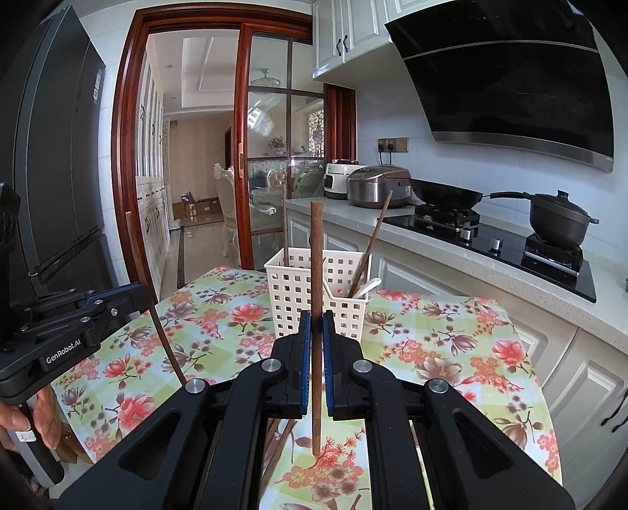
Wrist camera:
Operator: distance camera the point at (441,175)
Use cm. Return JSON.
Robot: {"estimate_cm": 110}
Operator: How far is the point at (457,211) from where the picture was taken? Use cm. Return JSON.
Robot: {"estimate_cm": 77}
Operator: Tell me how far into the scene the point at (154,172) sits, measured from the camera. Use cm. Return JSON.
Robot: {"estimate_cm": 225}
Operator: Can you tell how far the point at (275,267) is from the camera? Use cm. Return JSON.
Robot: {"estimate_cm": 34}
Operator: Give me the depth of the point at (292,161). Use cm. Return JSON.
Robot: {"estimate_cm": 160}
